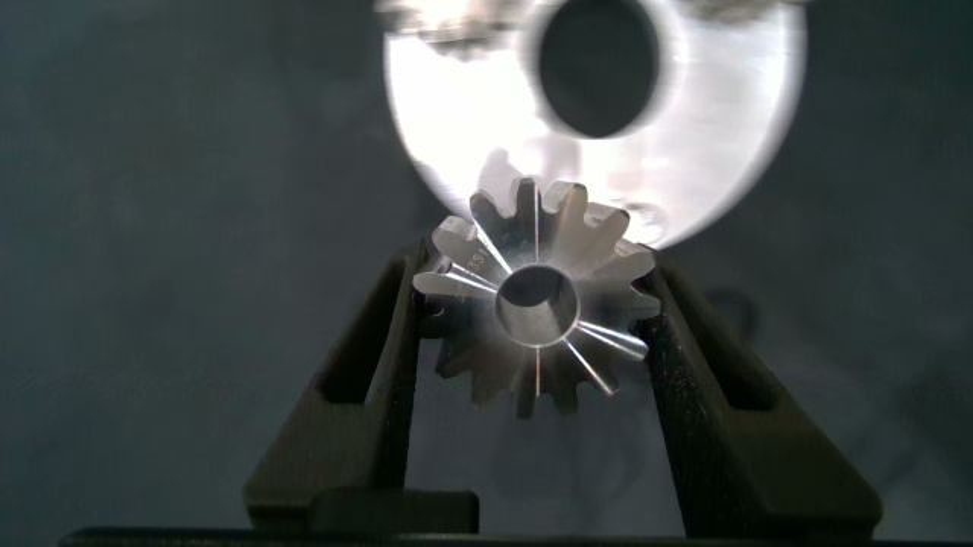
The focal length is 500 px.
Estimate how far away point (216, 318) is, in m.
0.19
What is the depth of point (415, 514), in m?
0.06
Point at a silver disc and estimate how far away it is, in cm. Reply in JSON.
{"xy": [680, 164], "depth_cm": 17.7}
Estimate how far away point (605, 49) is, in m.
0.17
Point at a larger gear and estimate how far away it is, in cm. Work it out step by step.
Position in the image: (508, 318)
Opposite edges: (511, 192), (572, 411)
Size in the image = sqrt((572 - 511)^2 + (411 - 192)^2) = 227 px
Real size ≈ 4.7 cm
Depth = focal length * real size / size in the image = 500 * 4.7 / 227 = 10.4 cm
